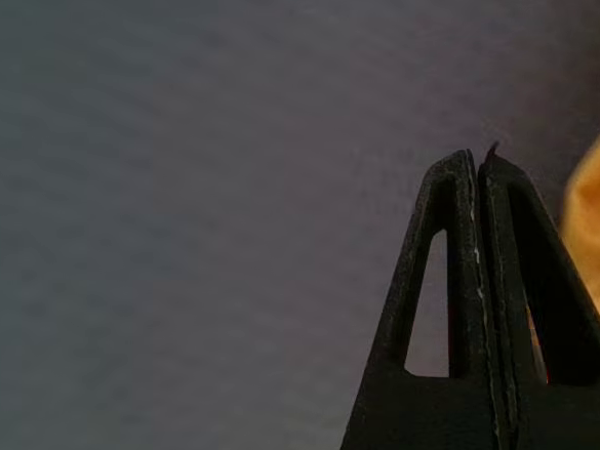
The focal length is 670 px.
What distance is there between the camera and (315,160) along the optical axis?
0.585 ft

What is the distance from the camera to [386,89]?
17.6 centimetres

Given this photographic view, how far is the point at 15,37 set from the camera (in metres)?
0.163

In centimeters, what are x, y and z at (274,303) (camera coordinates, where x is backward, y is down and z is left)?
(-18.6, 2.1, 0.6)

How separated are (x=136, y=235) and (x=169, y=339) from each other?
0.029 meters

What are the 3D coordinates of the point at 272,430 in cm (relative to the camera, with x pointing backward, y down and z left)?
(-19.5, 5.8, 0.7)

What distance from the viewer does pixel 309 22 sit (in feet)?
0.559

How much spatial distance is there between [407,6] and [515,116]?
0.043 metres

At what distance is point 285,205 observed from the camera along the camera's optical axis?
18.0 centimetres

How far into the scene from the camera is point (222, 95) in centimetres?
17.2

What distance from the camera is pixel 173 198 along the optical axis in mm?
176

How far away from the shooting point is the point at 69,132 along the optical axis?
0.555 ft

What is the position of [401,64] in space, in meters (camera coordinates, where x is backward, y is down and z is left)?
(-0.175, -0.043, -0.027)

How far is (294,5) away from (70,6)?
52 millimetres

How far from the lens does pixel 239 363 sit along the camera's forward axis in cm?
18.9

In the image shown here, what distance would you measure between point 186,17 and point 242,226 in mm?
54
